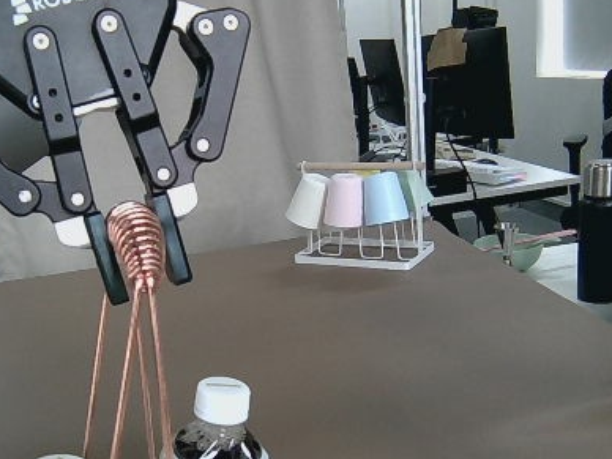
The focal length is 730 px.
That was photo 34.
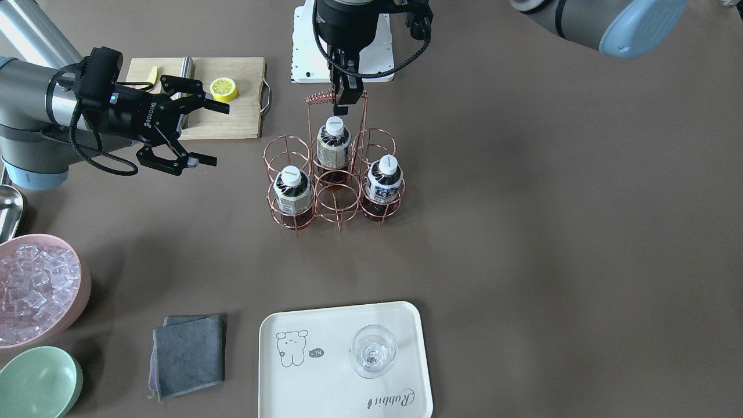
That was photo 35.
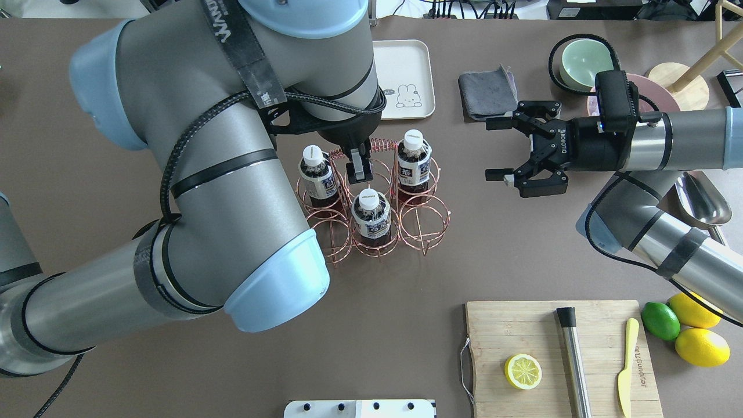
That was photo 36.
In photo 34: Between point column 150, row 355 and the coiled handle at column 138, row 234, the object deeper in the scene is point column 150, row 355.
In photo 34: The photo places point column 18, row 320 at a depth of 1197 mm.
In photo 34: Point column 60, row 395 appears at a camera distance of 902 mm.
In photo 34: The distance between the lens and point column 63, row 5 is 284 mm.
